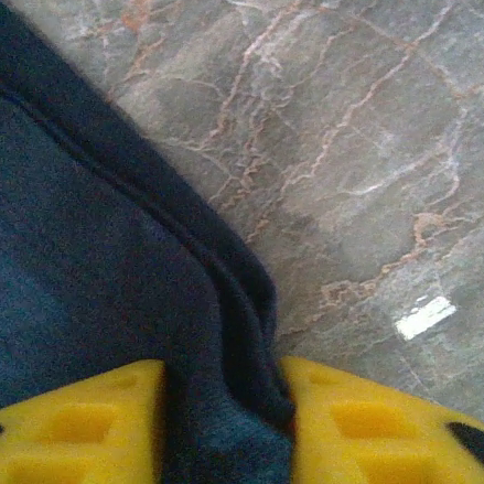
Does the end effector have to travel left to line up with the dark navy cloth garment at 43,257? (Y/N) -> Y
